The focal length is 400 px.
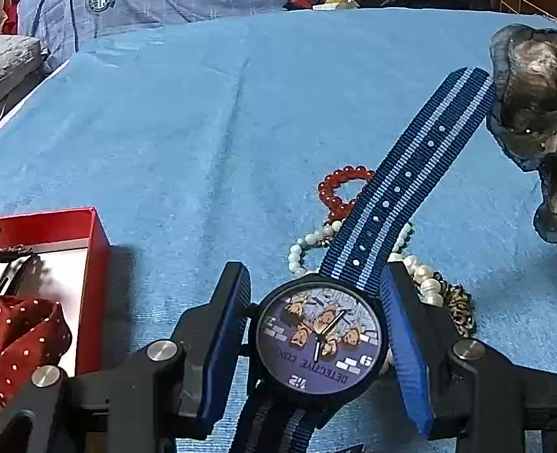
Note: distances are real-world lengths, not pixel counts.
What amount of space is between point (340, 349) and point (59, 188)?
0.26 m

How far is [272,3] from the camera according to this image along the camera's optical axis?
136.0 cm

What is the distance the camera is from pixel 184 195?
0.855ft

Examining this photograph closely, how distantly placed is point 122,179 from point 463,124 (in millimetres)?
239

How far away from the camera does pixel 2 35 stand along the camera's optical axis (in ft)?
4.49

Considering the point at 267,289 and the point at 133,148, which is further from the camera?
the point at 133,148

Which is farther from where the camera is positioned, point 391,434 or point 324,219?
point 324,219

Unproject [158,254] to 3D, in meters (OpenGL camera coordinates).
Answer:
(-0.068, -0.017, -0.222)

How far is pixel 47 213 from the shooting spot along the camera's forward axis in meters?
0.21

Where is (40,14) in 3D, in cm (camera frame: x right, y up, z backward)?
(-111.8, 90.1, -141.3)

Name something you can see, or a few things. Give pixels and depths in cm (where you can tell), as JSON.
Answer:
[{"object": "red bead bracelet", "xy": [340, 186]}, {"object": "pearl necklace", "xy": [418, 275]}, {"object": "red box", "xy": [84, 235]}, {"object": "watch", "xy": [321, 344], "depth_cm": 10.0}]

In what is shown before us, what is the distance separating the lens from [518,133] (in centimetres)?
11.8

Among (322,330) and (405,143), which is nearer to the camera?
(322,330)

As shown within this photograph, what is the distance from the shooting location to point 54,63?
1482 millimetres

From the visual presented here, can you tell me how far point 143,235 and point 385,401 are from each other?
16.3 cm

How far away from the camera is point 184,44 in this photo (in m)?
0.50

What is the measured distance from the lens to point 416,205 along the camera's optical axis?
12.2 centimetres

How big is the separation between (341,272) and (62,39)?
72.08 inches
